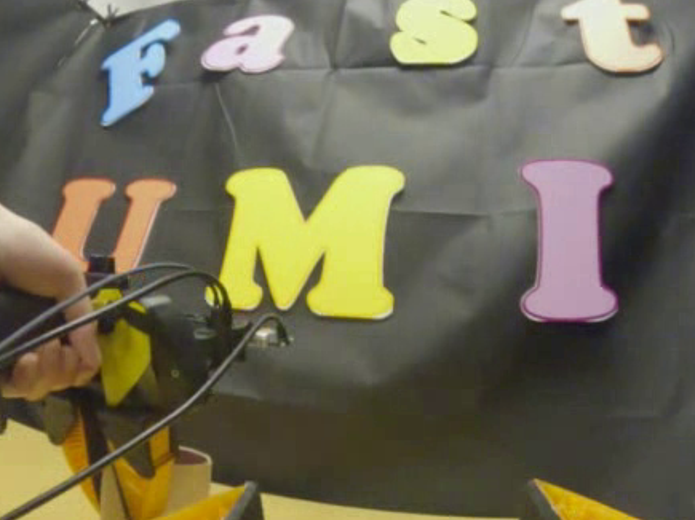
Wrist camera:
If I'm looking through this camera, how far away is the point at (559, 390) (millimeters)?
720 mm
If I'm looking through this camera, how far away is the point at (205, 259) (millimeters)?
1011 mm
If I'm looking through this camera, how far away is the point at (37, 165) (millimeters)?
1318 mm
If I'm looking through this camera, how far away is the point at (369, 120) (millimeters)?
1019 mm
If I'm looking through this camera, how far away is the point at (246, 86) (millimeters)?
1161 mm
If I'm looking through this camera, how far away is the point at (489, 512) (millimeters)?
691 mm
